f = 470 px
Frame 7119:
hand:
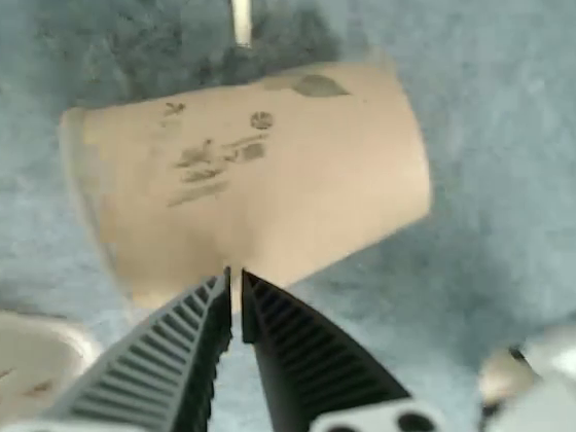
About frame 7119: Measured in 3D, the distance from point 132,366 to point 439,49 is 12.5cm.
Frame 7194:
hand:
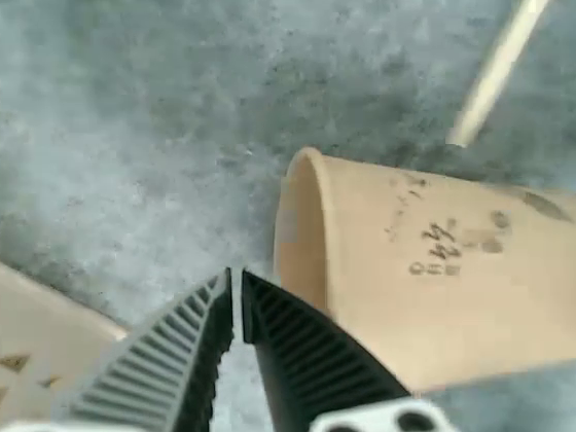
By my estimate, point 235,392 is 20.7cm from the camera.
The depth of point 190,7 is 13.2cm.
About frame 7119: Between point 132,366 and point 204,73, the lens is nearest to point 132,366.
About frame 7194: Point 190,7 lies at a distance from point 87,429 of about 11.1cm.
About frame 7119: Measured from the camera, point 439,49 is 14.6cm away.
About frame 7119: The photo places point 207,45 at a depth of 13.4cm.
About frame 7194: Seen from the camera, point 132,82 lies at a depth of 14.2cm.
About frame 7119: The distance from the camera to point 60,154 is 14.5cm.
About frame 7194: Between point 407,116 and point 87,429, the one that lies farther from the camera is point 407,116.
